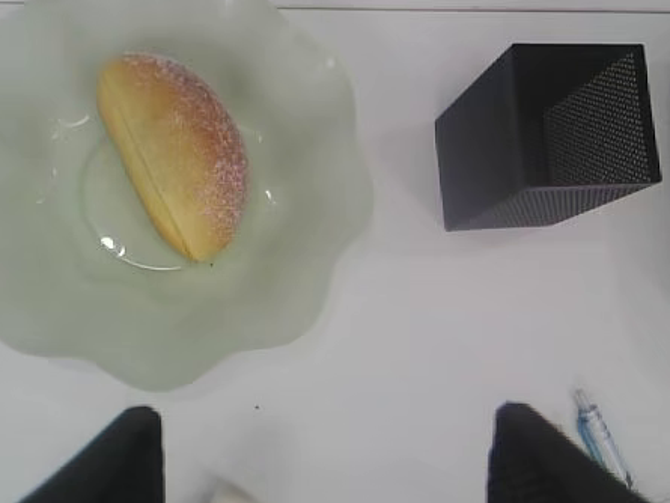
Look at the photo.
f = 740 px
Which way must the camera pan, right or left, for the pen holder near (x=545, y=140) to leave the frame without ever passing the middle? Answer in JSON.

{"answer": "left"}

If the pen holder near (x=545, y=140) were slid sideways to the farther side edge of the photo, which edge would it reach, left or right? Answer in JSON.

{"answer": "left"}

